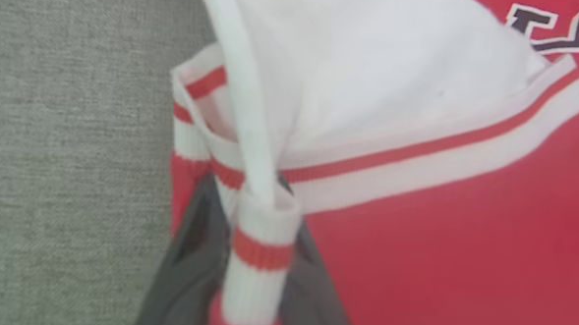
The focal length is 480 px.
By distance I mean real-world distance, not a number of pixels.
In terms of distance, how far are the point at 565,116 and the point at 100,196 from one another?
0.468ft

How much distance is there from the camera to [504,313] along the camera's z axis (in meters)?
0.154

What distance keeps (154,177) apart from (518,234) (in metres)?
0.111

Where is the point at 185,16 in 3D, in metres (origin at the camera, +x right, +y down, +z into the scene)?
(-0.034, -0.048, 0.154)

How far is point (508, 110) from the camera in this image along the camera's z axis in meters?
0.141

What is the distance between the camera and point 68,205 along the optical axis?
13.0cm

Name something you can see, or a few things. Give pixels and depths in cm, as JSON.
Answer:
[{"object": "cuff", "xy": [254, 274], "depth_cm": 6.9}]

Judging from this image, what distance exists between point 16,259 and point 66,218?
0.64 inches

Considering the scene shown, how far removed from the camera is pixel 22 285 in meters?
0.123

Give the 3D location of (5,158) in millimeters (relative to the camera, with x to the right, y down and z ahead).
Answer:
(-78, -1, 129)

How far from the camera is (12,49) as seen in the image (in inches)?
5.37

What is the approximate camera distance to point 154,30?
5.89 inches

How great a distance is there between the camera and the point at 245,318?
6.8cm

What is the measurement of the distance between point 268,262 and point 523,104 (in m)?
0.108

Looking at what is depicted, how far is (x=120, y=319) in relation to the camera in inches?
5.04
